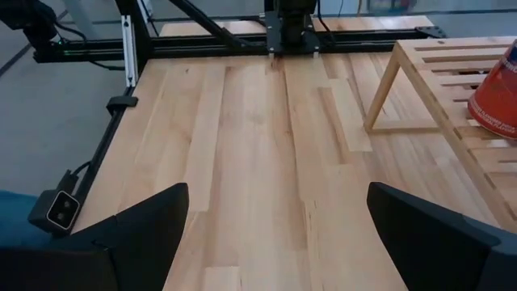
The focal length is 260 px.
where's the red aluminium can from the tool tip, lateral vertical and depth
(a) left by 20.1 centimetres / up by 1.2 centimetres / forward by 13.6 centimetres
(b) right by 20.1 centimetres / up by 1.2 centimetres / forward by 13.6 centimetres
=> (b)
